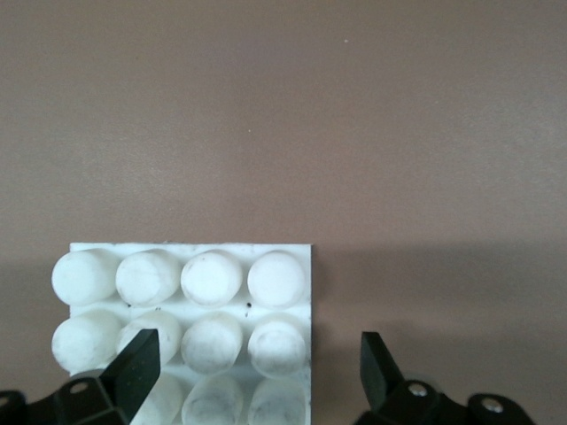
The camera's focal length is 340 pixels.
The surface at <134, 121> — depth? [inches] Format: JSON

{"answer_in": 7.3}

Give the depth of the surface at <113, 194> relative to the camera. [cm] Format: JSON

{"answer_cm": 18.5}

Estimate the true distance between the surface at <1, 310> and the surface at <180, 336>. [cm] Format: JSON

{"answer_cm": 10.4}

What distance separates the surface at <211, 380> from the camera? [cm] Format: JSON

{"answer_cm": 17.3}

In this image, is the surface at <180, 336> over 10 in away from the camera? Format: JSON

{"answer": false}

